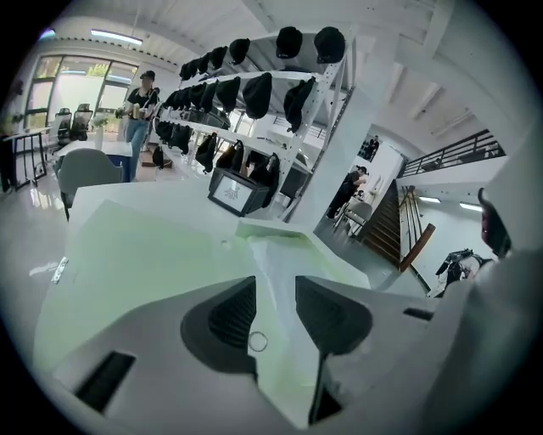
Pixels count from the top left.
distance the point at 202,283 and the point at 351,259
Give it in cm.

216.2

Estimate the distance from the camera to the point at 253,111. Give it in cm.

56.4

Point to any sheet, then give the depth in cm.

283,258, 27.9cm

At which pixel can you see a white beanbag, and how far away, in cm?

No white beanbag in view

